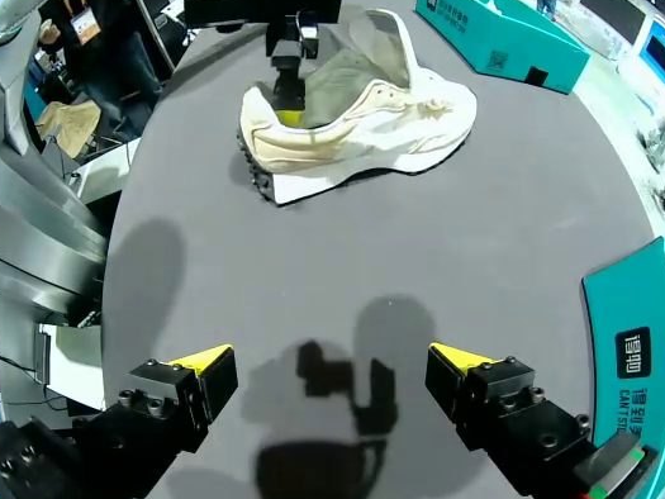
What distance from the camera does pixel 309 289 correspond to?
249mm

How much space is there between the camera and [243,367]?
8.83 inches

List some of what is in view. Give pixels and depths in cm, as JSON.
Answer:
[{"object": "shoe", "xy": [383, 107], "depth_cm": 20.6}]

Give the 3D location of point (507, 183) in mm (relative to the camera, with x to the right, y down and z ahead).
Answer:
(221, -85, 281)

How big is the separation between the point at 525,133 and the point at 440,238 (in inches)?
10.36

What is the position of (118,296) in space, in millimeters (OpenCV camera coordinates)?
(-268, 59, 255)

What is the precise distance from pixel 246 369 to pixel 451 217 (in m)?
0.258

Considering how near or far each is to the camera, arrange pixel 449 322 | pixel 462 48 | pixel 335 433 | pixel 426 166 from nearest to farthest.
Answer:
pixel 335 433 → pixel 449 322 → pixel 426 166 → pixel 462 48

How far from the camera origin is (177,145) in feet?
1.102

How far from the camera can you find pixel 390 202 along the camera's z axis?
0.910 feet

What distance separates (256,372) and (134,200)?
293mm

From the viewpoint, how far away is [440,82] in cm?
22.8

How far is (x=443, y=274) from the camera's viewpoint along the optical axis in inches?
9.70

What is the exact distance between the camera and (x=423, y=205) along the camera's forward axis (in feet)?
0.899

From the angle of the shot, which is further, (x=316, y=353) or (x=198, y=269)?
(x=198, y=269)

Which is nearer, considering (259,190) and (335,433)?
(335,433)

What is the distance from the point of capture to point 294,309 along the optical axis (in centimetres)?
24.3

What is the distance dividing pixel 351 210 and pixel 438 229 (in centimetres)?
9.3
